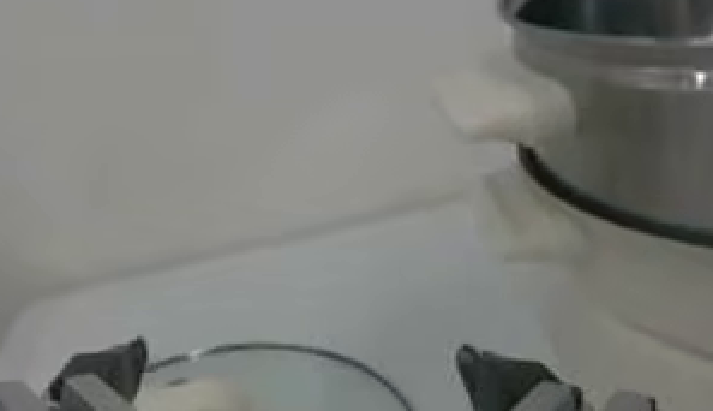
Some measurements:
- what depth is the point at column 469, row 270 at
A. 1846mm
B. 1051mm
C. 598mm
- C
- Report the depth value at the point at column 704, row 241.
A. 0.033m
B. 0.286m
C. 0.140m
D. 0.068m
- B
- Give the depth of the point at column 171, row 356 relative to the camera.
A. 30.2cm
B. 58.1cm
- B
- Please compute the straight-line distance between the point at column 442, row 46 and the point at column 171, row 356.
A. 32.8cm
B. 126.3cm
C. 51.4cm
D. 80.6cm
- A
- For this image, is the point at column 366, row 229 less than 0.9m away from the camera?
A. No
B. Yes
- B
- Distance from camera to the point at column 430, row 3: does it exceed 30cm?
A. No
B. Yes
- B
